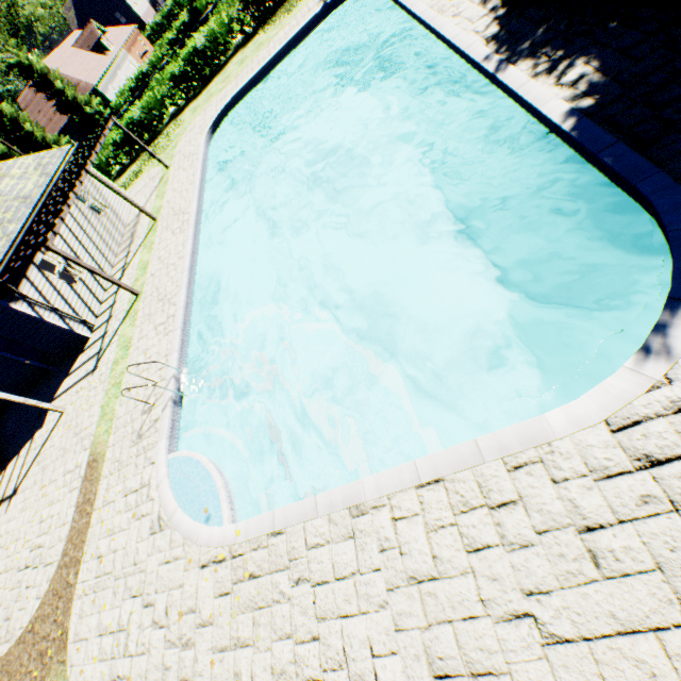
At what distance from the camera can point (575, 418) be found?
3.77 m

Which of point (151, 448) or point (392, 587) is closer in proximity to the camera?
point (392, 587)

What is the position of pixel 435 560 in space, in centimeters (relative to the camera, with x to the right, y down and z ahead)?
(111, 256, 397)

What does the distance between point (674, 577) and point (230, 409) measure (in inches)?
309

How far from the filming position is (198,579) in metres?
5.75

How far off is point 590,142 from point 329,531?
22.6 feet

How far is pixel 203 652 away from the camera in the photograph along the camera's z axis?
5.12m

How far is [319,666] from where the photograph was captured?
417 centimetres

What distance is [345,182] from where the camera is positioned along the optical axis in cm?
1305

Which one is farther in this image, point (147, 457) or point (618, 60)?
point (147, 457)

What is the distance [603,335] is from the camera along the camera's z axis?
573 cm

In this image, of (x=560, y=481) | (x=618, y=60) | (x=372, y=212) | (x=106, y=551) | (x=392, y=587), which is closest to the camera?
(x=560, y=481)

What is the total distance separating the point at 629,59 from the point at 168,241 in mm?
14132

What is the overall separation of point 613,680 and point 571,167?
6892 millimetres

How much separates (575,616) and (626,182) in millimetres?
5318

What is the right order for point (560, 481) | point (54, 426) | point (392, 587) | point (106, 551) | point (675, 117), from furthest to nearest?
point (54, 426) > point (106, 551) > point (675, 117) > point (392, 587) > point (560, 481)

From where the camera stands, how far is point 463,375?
6.80 meters

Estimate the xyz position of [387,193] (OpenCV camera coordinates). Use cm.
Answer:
(155, -483, 1115)

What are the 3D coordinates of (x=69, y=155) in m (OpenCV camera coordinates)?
(-13.23, -9.02, 16.64)

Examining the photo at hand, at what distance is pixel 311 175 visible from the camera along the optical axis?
15.1 meters

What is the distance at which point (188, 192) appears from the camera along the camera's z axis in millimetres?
14859

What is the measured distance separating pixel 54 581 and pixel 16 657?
1.55m

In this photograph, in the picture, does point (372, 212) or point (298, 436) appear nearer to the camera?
point (298, 436)
